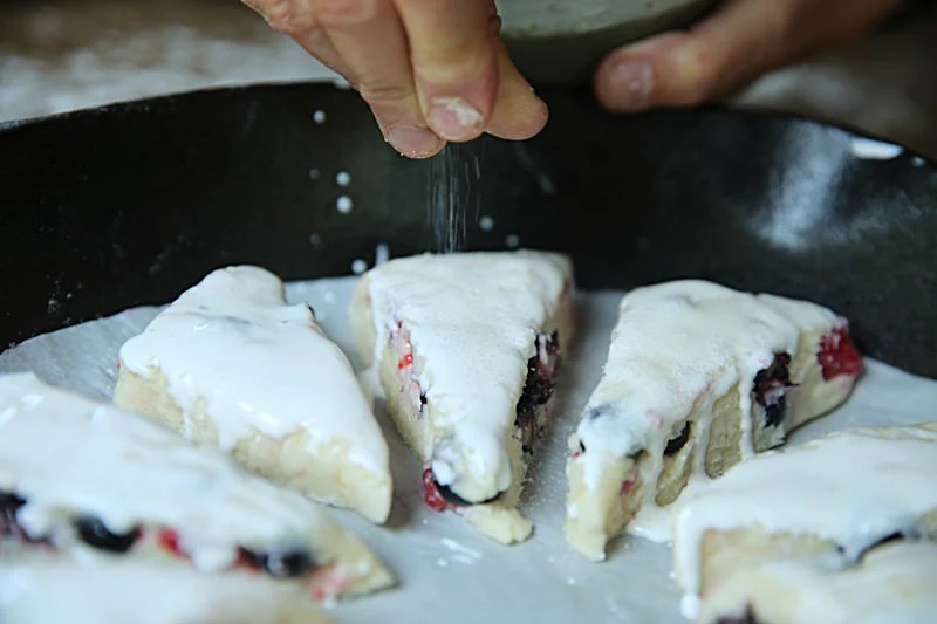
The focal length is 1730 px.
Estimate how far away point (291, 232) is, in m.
0.536
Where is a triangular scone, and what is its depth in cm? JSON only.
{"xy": [695, 397], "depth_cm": 45.3}
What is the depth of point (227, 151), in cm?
52.4
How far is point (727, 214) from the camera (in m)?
0.544
